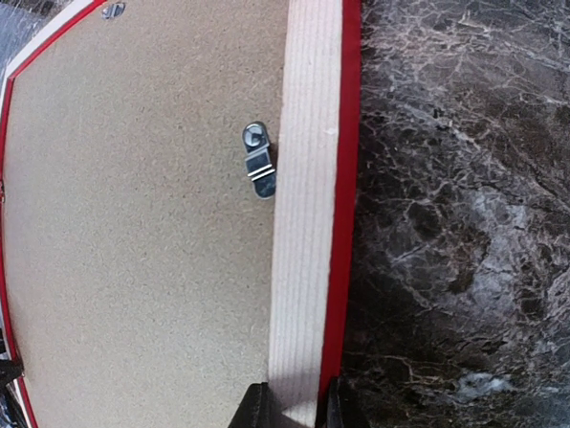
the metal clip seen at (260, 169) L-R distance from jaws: left 1.2 cm
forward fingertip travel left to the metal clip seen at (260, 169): 3.3 cm
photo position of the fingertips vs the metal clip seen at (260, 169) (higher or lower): lower
